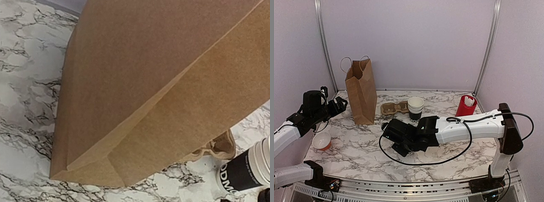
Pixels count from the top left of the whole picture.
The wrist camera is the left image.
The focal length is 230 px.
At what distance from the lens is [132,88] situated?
160 mm

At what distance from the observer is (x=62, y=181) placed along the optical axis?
0.291 metres

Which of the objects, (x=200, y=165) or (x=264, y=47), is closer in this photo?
(x=264, y=47)

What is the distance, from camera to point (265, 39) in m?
0.135

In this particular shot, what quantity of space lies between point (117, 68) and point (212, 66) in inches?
2.92

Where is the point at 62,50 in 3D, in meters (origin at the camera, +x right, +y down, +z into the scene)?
(-0.134, -0.094, 0.411)

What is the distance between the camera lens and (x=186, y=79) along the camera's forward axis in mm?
183

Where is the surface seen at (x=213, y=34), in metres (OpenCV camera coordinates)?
(0.039, -0.033, 0.107)

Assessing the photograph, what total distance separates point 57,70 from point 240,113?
0.309 meters

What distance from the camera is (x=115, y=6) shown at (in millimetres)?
217

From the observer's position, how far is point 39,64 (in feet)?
1.208

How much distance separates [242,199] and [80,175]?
39.4 cm

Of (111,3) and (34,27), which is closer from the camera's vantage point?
(111,3)

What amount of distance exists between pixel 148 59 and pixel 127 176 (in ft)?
0.666

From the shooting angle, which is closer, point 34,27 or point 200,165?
point 34,27

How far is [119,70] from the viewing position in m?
0.181

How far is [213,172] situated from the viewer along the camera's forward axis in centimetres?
46.2
